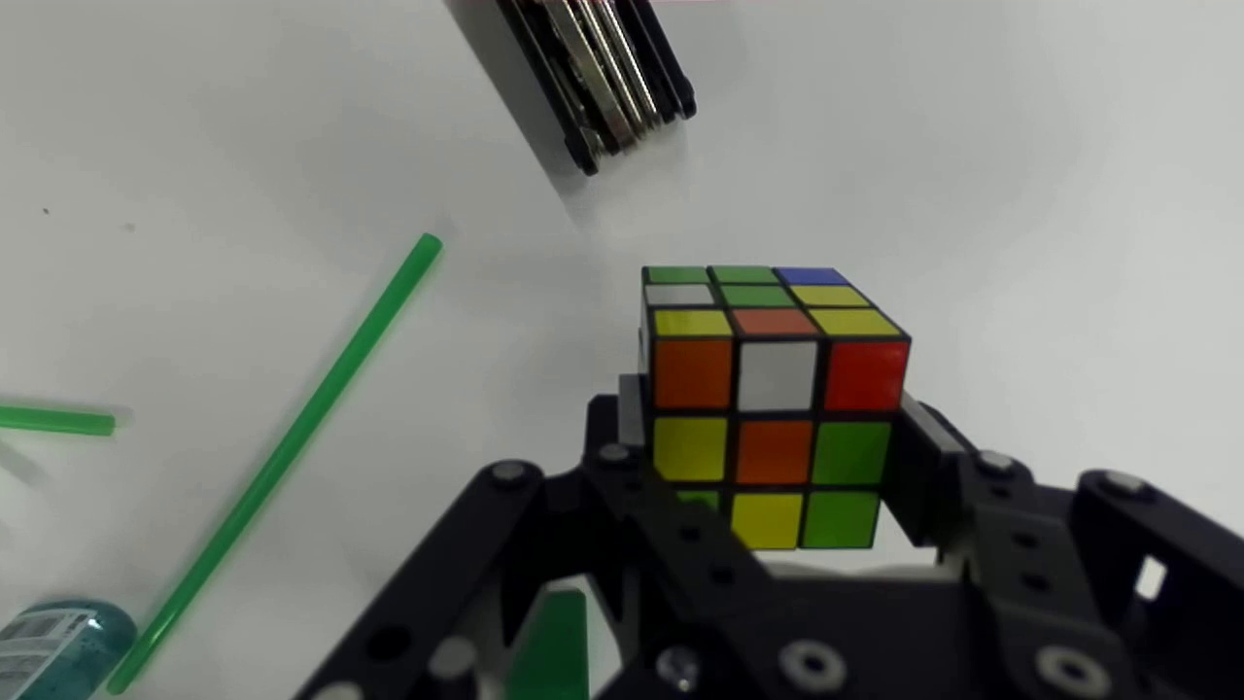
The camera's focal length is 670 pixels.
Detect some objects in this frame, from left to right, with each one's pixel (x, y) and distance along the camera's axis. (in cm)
1. teal bottle: [60, 648], 26.2 cm
2. green straw: [96, 423], 25.9 cm
3. green plastic object: [656, 274], 18.3 cm
4. green plastic object: [723, 274], 18.3 cm
5. green plastic object: [735, 296], 16.5 cm
6. green plastic object: [834, 519], 15.6 cm
7. green plastic object: [846, 453], 15.0 cm

